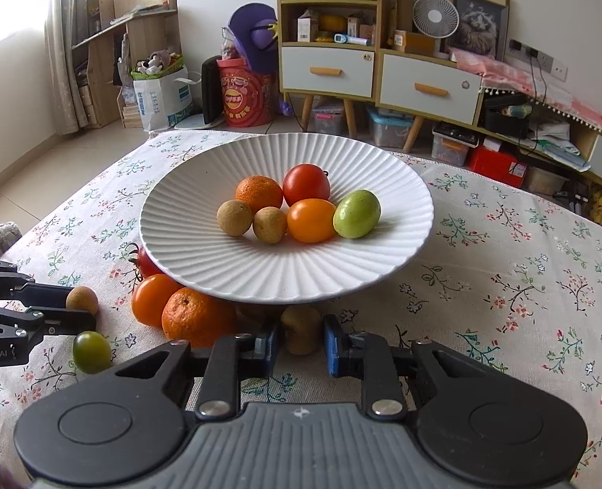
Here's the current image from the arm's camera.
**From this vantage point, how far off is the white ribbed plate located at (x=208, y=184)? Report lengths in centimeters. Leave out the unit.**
24.0

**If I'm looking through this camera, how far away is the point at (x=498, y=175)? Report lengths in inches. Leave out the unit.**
36.5

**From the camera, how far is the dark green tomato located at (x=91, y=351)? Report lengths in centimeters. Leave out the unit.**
13.1

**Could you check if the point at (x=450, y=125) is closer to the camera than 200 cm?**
Yes.

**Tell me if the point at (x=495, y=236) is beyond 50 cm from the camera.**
No.

